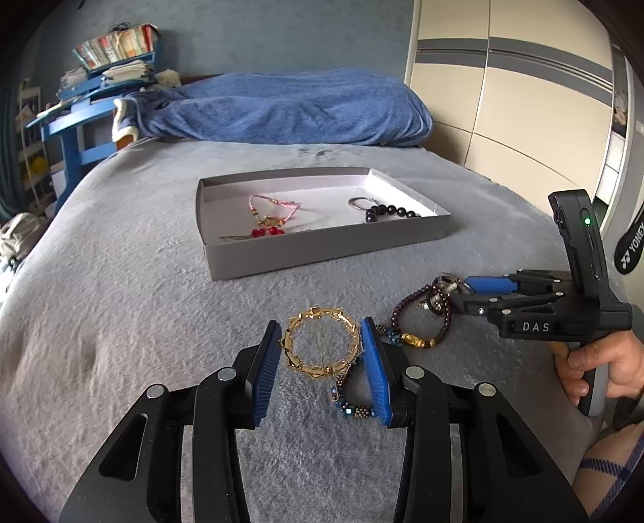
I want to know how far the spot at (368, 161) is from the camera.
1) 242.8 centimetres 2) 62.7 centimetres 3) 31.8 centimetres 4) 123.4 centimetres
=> 2) 62.7 centimetres
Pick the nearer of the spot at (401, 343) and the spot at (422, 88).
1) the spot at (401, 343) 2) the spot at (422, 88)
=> 1) the spot at (401, 343)
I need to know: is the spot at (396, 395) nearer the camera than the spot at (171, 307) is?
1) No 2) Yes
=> 2) Yes
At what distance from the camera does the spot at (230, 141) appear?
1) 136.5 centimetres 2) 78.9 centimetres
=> 2) 78.9 centimetres
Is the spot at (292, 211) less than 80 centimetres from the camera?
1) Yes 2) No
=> 1) Yes
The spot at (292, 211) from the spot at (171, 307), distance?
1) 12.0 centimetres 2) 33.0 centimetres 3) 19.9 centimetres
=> 3) 19.9 centimetres
